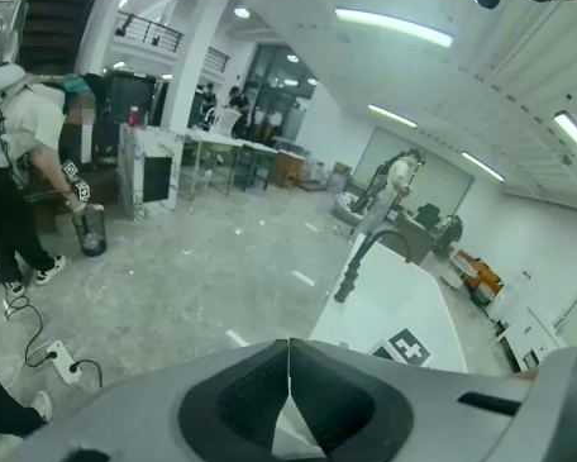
> what depth is the spot at (x=219, y=120) at
No need to be exact. Tell me briefly.
I'd say 2.6 meters.
> How far off is the spot at (x=420, y=218) from the spot at (x=170, y=314)? No need to be exact. Tell me briefly.
It comes to 3.9 meters.
> Say whether the spot at (x=434, y=191) sits closer to the lens than the spot at (x=346, y=75) does.
no
> How far from the camera would you say the spot at (x=420, y=218) is? No need to be exact. Tell me briefly.
3.2 meters, roughly.
